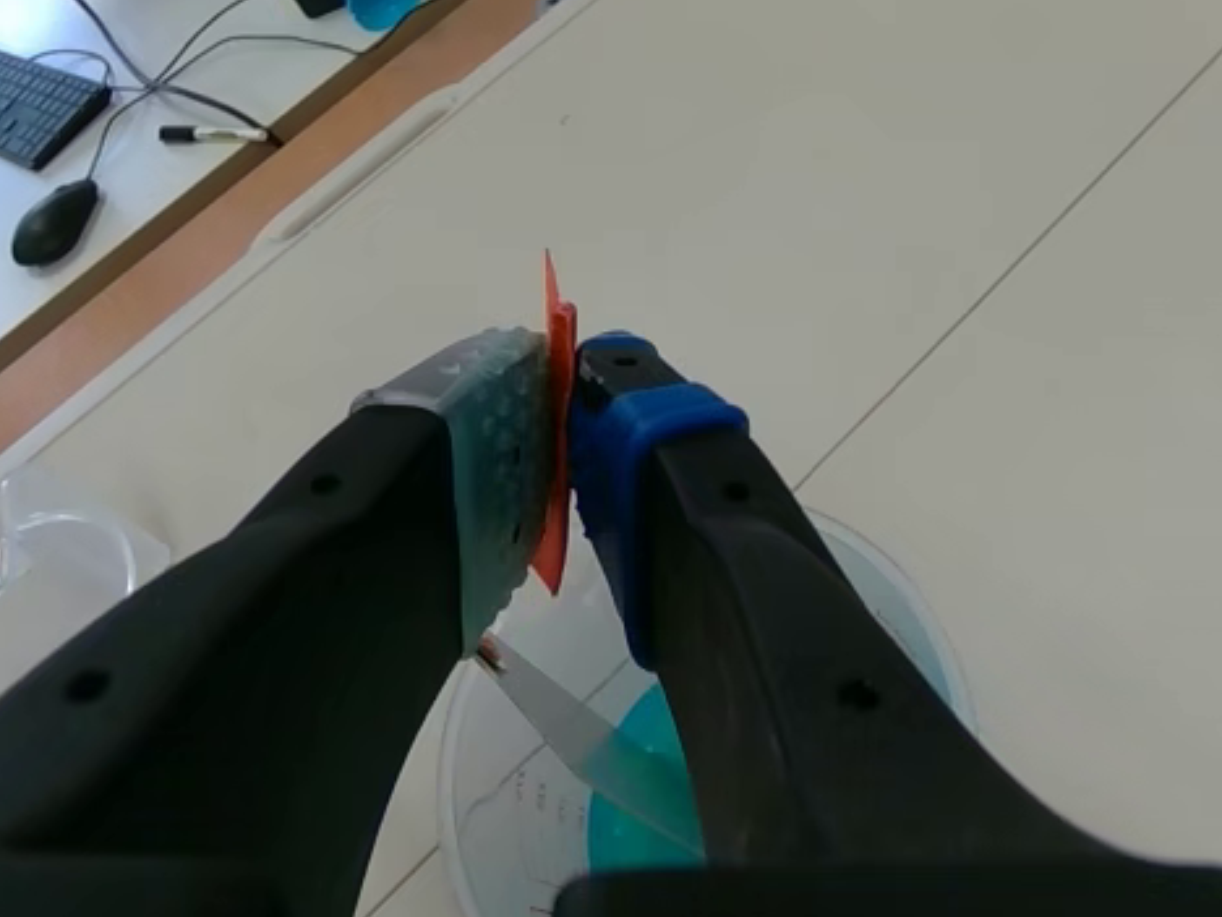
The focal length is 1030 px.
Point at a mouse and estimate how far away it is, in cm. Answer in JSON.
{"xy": [50, 231], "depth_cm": 89.4}
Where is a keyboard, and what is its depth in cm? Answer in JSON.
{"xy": [22, 108], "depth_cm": 107.9}
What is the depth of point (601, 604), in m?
0.291
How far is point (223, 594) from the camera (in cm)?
7.2
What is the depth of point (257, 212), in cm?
85.9
